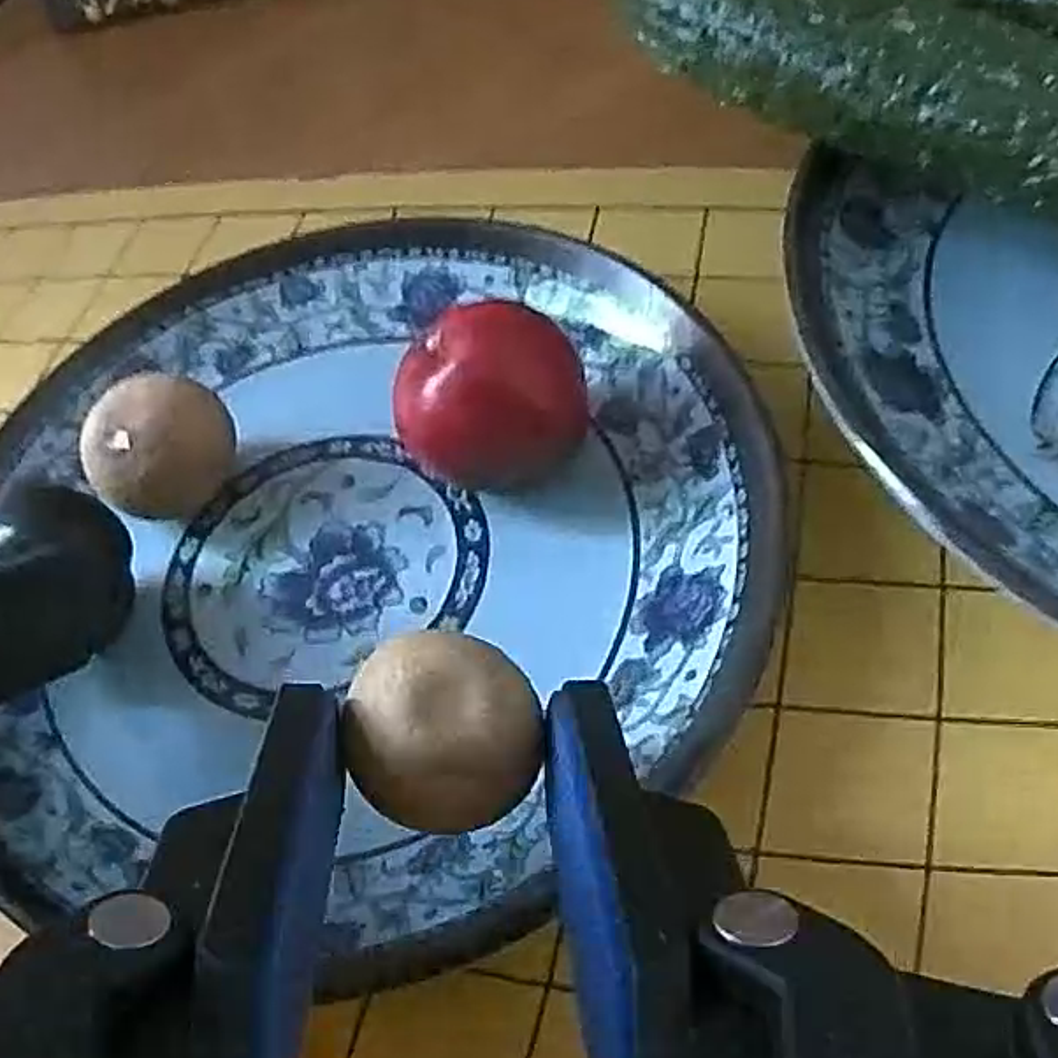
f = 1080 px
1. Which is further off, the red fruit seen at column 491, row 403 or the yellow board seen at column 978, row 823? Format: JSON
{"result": "red fruit"}
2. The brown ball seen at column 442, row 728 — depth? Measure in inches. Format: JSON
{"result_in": 4.1}
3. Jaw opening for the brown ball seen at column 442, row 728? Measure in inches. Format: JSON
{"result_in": 0.8}
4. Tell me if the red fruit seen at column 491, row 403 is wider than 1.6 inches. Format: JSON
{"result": false}
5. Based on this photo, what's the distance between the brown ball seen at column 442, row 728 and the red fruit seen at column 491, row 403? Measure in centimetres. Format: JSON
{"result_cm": 6.4}
